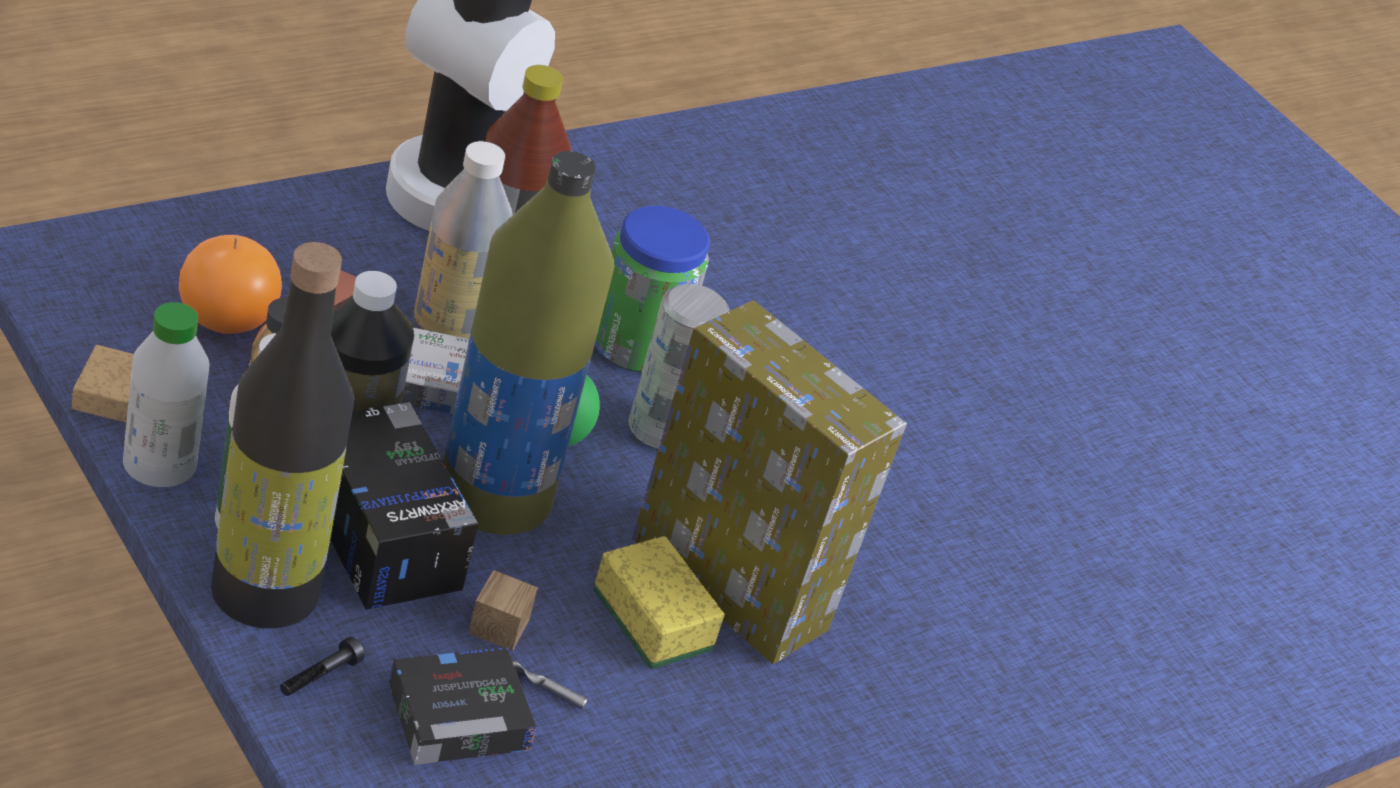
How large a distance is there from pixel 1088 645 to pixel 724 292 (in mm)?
456

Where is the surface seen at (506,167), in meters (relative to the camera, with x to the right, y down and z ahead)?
(-0.152, -0.178, 1.889)

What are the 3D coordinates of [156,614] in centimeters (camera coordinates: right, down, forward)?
(-55.4, 22.5, 245.2)

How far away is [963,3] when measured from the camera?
3768 millimetres

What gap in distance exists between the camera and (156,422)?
170.5 centimetres

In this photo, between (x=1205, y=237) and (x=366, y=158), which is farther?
(x=366, y=158)

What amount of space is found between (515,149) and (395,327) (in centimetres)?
20.5

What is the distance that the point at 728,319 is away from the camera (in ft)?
5.567

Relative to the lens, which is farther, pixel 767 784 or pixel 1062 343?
pixel 1062 343

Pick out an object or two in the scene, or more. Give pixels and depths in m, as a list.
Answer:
- jar (645, 277): 1.897 m

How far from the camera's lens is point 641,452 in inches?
74.50

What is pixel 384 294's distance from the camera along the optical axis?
173.9 centimetres

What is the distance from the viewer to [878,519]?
6.221 ft

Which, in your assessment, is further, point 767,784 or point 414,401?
point 414,401

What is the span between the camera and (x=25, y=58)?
3.109m

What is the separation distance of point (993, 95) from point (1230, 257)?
0.298 meters

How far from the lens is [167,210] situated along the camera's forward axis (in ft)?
6.512

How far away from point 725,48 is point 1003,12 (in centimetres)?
52.2
